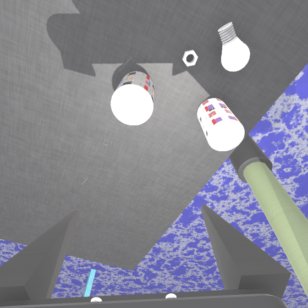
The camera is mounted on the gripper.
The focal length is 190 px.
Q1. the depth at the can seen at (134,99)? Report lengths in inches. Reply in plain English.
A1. Relative to the camera, the can seen at (134,99) sits at a depth of 12.8in.

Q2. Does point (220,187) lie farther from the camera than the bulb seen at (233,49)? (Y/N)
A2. Y.

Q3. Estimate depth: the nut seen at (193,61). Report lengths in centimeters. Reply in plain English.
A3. The camera is separated from the nut seen at (193,61) by 38.0cm.

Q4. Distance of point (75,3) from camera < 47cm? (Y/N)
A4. Y.

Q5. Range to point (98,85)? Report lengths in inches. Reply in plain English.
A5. Relative to the camera, point (98,85) sits at a depth of 16.6in.

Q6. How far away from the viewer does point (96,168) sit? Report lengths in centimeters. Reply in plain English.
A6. The range from the camera to point (96,168) is 55.2cm.

